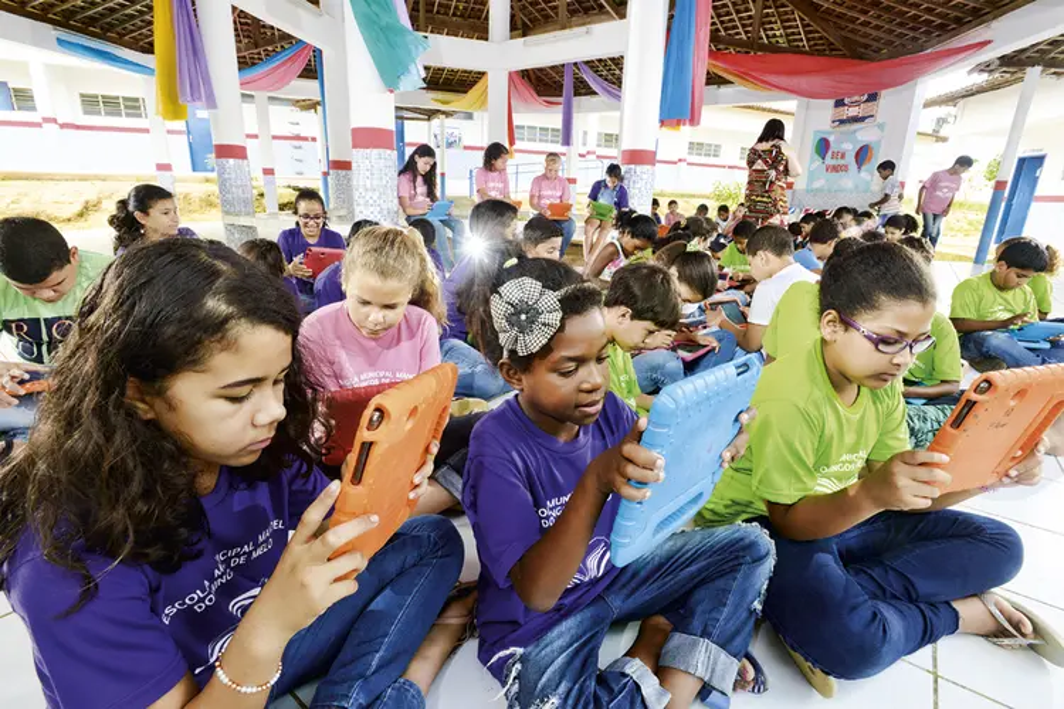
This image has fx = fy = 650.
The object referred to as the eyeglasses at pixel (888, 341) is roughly 14.2cm long.
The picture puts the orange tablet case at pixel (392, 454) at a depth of 63.6cm.
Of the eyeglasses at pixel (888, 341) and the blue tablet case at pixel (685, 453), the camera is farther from the eyeglasses.
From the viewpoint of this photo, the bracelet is 63.0cm away.
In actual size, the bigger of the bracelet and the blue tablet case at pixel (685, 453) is the blue tablet case.
